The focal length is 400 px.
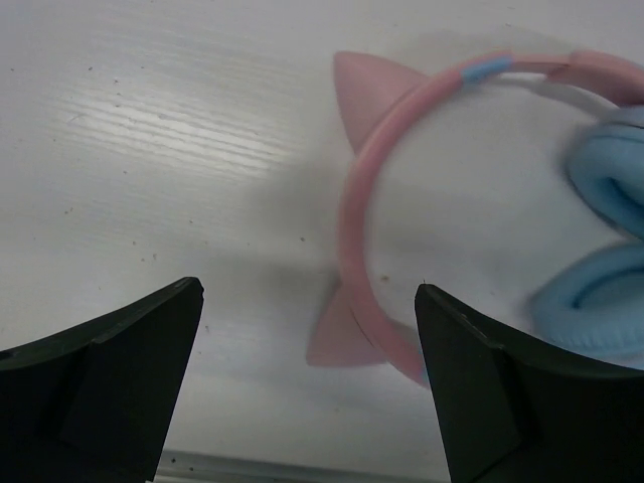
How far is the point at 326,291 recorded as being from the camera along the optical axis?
8.85 inches

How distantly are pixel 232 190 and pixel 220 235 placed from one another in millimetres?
25

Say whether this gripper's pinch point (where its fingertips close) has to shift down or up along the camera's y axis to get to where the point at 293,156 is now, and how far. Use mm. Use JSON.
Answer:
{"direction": "up", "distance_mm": 64}

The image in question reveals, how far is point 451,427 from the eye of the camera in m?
0.109

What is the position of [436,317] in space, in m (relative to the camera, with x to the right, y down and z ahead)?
(0.036, 0.023, 0.123)

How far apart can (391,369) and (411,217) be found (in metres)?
0.092

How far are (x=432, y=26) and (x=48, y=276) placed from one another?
24.4cm

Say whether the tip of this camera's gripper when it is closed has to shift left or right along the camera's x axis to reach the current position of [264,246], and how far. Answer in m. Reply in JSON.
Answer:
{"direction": "left", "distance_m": 0.026}

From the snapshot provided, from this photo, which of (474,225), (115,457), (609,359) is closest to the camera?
(115,457)

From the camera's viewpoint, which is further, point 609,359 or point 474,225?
point 474,225

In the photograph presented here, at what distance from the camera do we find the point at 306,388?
23.3 cm

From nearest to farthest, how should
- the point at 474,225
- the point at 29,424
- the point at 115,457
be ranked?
the point at 29,424 < the point at 115,457 < the point at 474,225

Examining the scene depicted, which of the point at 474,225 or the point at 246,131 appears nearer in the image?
the point at 246,131

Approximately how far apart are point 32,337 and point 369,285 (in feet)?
0.610

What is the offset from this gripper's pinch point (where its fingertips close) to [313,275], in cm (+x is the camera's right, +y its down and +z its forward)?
(0.1, 0.0, 7.3)

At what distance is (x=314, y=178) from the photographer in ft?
0.704

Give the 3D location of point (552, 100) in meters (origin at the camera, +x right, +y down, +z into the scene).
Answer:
(0.131, -0.082, 0.222)

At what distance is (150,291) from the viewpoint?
21.5cm

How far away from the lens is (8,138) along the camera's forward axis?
19.6cm

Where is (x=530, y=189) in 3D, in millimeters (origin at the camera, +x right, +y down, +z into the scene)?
(121, -32, 228)

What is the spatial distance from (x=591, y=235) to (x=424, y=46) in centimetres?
15.0

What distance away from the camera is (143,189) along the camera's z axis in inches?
8.13

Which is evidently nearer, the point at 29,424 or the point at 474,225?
the point at 29,424

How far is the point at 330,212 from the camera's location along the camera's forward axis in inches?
8.60

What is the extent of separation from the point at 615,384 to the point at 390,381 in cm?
20.0

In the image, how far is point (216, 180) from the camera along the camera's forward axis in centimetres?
21.0

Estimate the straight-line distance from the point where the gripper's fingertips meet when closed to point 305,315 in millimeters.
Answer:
80
